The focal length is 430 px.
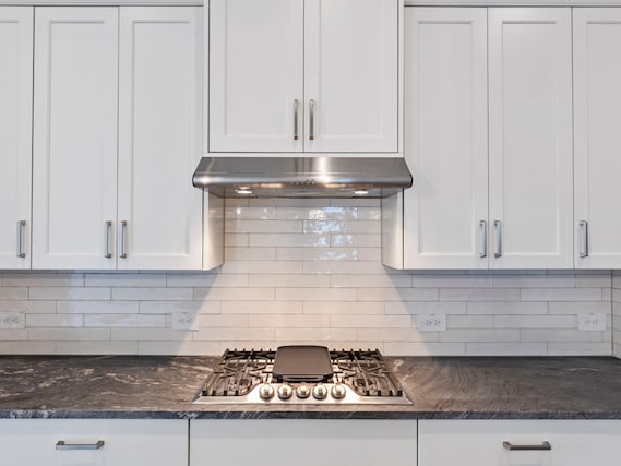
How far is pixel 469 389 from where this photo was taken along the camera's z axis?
1.64m

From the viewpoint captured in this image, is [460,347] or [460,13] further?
[460,347]

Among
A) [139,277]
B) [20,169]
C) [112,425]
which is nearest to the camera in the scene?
[112,425]

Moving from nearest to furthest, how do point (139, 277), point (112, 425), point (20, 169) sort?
point (112, 425) → point (20, 169) → point (139, 277)

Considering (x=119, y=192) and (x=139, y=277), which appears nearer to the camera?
(x=119, y=192)

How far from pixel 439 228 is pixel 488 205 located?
218mm

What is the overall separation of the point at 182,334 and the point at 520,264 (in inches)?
61.1

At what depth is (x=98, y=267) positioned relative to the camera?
1739mm

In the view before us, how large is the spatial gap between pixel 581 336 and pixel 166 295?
2.03 metres

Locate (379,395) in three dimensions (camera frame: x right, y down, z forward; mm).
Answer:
(238, 564, 1500)

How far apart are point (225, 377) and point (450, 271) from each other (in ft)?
3.80

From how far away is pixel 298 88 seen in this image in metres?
1.69

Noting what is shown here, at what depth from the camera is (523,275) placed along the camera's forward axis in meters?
2.12

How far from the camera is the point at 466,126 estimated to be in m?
1.76

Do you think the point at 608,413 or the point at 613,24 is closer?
the point at 608,413

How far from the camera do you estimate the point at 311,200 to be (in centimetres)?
211

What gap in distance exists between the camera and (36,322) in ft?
6.81

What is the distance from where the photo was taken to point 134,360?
6.55ft

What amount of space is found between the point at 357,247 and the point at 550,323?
39.7 inches

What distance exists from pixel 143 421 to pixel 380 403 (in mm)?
793

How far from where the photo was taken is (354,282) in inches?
83.0

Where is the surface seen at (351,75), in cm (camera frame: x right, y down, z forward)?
(16, -62, 170)

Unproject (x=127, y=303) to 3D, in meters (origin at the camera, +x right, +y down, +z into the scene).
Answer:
(-0.89, 0.35, 2.09)
